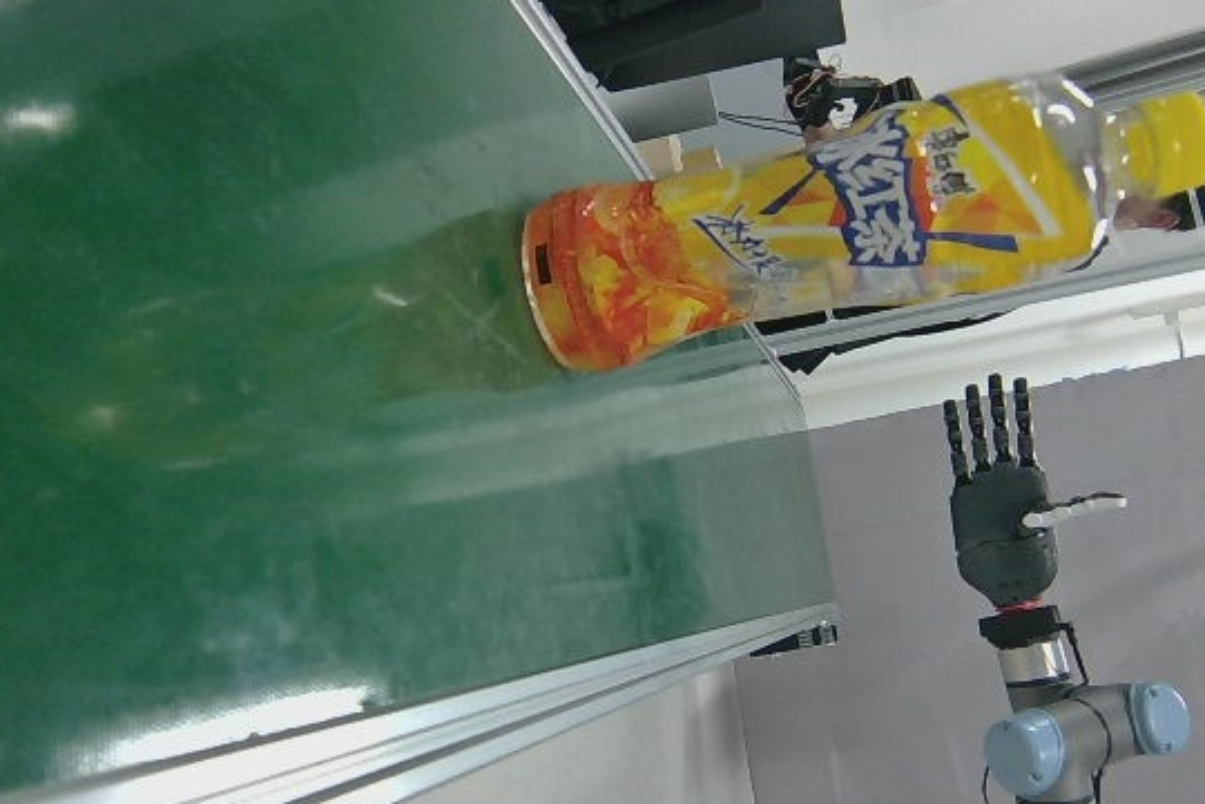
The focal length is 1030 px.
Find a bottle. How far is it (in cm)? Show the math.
Location: (980, 188)
Edges: (850, 128), (892, 304)
Apparent size = √((892 − 850)² + (304 − 128)²) = 181 px
Actual size ≈ 6.1 cm
Depth = focal length × actual size / apparent size = 1030 × 6.1 / 181 = 34.7 cm
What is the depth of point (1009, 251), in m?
0.330
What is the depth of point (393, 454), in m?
0.233
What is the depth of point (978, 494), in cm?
119.0
